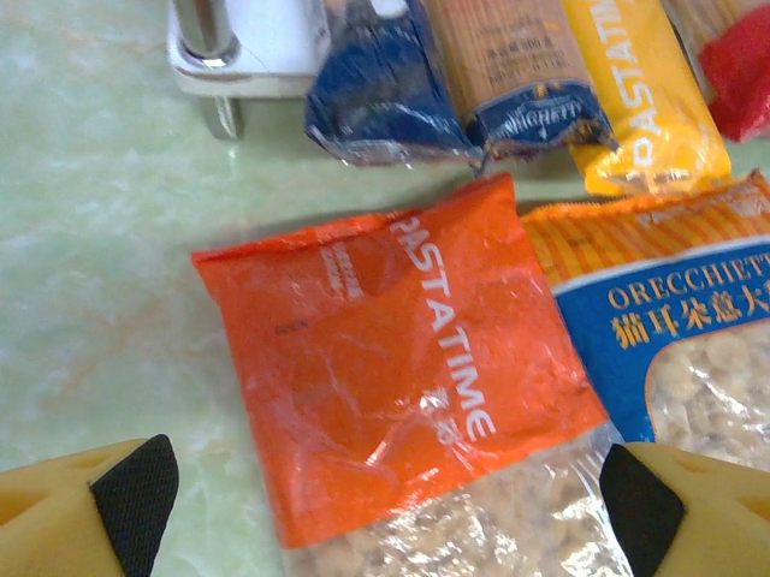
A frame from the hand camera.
Query: pointing line of jaws within 40 millimetres of the pasta packet seen at (434,433)
Result: no
Query: How far forward of the tool tip is the pasta packet seen at (434,433), along the tool axis? Answer in mm.
Result: approximately 83 millimetres
